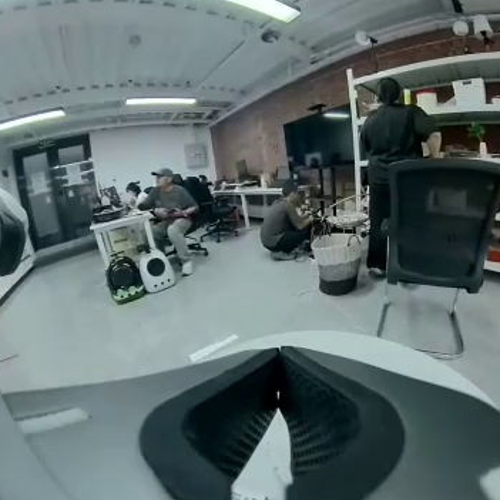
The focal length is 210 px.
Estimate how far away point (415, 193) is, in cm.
81.6
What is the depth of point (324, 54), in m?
2.294
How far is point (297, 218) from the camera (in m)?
2.183
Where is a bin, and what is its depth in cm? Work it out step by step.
Pixel: (336, 259)
Edge pixels: (316, 264), (362, 264)
Apparent span = 362 - 316 = 46 px
Real span: about 35.4 cm
Depth = focal length * real span / apparent span = 210 * 35.4 / 46 = 161.6 cm
